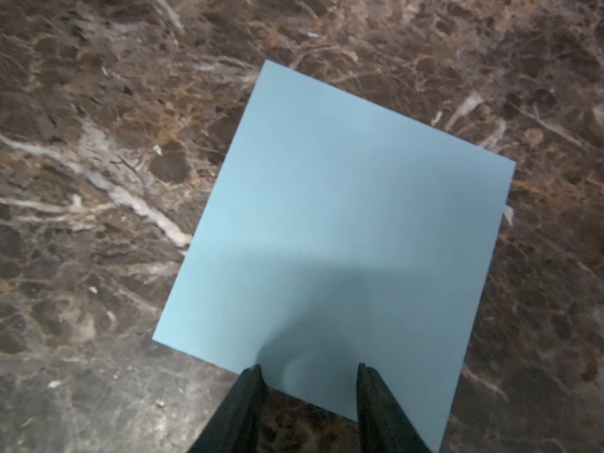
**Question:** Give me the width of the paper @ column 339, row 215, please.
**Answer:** 12.1 centimeters

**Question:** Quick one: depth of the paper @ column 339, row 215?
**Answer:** 10.8 centimeters

